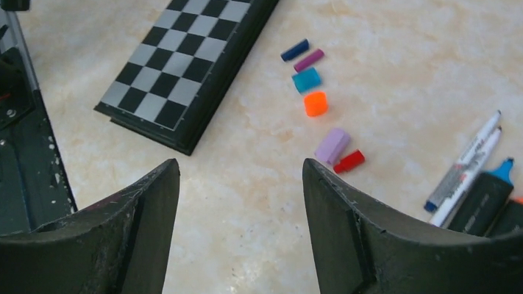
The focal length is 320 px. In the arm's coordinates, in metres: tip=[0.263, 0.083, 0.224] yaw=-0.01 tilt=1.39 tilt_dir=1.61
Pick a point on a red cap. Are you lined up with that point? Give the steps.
Red cap: pixel (354, 159)
Where the gripper would land if it went straight down: (296, 241)
Offset right in the image ≈ 0.069 m
Offset up in the image ≈ 0.078 m
Image right, in the arm's axes = (cos(yaw), sin(yaw)) = (cos(-0.01), sin(-0.01)) = (1.000, -0.010)
Image up, in the arm's axes = (-sin(yaw), cos(yaw)) = (0.010, 1.000)
Move = offset right · image right + offset up · image up = 0.069 · (1.000, -0.010) + 0.078 · (0.010, 1.000) = (0.070, 0.077) m
Target = tip + move = (0.263, 0.083) + (0.070, 0.077) = (0.333, 0.160) m
Length of the move = √(0.070² + 0.077²) = 0.104 m
Lined up (within 0.02 m)? 0.104 ≥ 0.02, so no
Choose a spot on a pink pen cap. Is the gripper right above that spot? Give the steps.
Pink pen cap: pixel (317, 54)
Where the gripper would land if it went straight down: (296, 241)
Offset right in the image ≈ 0.046 m
Offset up in the image ≈ 0.227 m
Image right, in the arm's axes = (cos(yaw), sin(yaw)) = (cos(-0.01), sin(-0.01)) = (1.000, -0.010)
Image up, in the arm's axes = (-sin(yaw), cos(yaw)) = (0.010, 1.000)
Move = offset right · image right + offset up · image up = 0.046 · (1.000, -0.010) + 0.227 · (0.010, 1.000) = (0.048, 0.227) m
Target = tip + move = (0.263, 0.083) + (0.048, 0.227) = (0.311, 0.310) m
Length of the move = √(0.048² + 0.227²) = 0.232 m
Lined up (within 0.02 m)? 0.232 ≥ 0.02, so no
